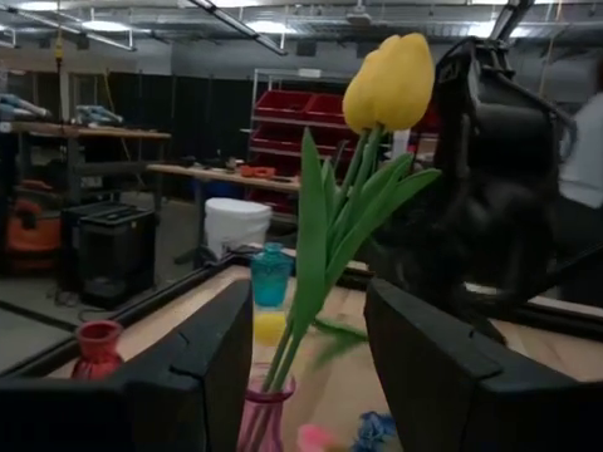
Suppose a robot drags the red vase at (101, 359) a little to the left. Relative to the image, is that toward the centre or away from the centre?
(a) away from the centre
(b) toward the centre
(a) away from the centre

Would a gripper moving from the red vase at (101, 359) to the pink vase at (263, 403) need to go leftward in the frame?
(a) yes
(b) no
(b) no

